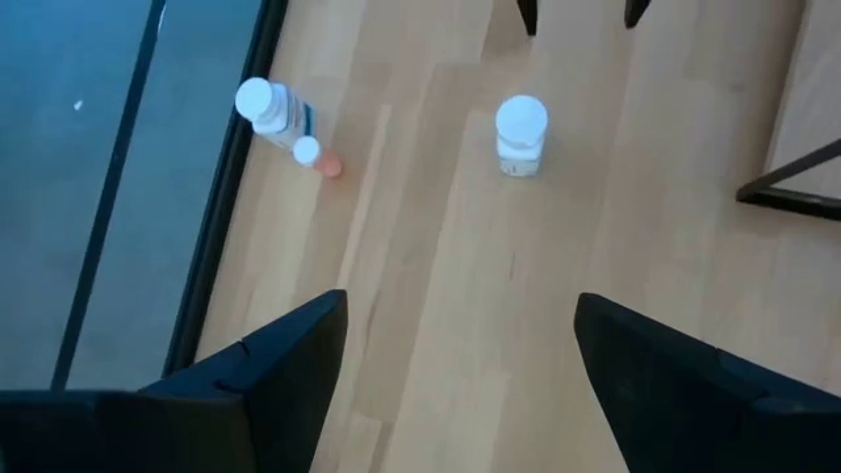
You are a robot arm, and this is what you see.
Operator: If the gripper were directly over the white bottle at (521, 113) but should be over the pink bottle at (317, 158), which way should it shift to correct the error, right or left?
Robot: Left
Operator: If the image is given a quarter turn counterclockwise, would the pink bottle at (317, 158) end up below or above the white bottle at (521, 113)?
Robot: Below
